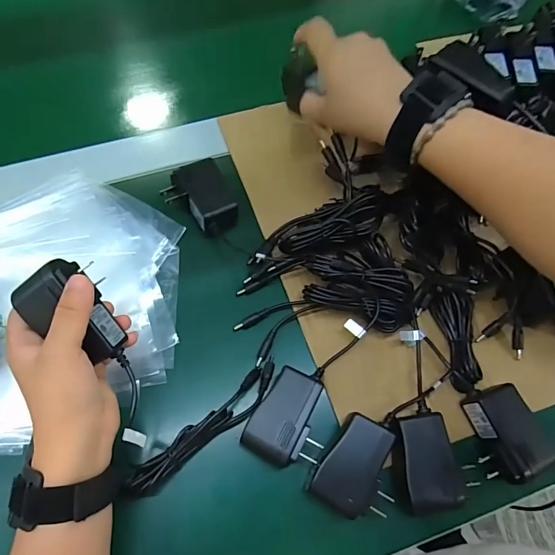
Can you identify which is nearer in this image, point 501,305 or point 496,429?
point 496,429

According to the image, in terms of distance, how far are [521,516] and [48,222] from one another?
0.786m

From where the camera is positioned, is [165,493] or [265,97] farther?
[265,97]

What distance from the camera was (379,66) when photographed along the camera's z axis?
1.116ft

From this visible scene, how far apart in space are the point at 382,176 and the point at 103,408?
357mm

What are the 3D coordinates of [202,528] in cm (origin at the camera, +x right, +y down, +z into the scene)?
(-5.9, 19.6, 28.2)

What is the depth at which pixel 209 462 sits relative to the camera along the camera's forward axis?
309 mm

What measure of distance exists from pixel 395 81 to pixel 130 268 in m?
0.267

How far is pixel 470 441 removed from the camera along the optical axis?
340mm

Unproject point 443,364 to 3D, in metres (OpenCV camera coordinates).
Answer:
(0.143, 0.078, 0.355)

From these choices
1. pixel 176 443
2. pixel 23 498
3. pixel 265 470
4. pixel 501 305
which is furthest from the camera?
pixel 501 305

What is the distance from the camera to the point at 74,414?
22.4 centimetres

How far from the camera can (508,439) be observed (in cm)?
31.7

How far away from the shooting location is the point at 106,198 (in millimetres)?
389

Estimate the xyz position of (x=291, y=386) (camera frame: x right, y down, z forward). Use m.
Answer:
(0.010, 0.089, 0.313)

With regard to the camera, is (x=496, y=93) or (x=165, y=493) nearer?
(x=165, y=493)

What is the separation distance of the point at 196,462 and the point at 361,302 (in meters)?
0.195

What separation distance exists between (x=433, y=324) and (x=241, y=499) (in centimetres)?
23.3

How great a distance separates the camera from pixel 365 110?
1.103 ft

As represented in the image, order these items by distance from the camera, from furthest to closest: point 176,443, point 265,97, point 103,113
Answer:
point 103,113, point 265,97, point 176,443

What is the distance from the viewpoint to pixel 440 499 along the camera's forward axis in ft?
0.948

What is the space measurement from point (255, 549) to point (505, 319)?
0.290 meters

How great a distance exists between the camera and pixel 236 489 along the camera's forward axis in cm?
30.4
